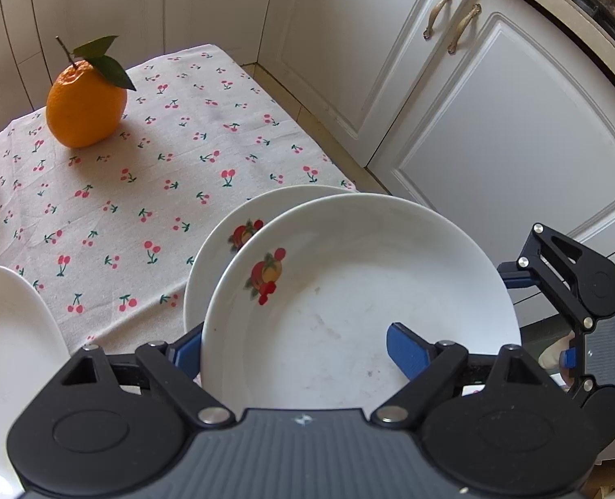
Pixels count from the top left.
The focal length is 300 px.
Distance of pixel (69, 192) from the lens, in cm?
About 19.8cm.
At what distance from the camera does pixel (341, 38) appear, in cm?
About 70.3cm.
distance from camera to pixel (371, 469), in cm?
About 4.4cm.
Estimate the true distance between pixel (371, 469) and pixel (374, 295). (in cm)
About 13.7cm.
What is the distance between pixel (341, 38) and pixel (490, 96), measured point to point, in cm?
About 45.0cm.
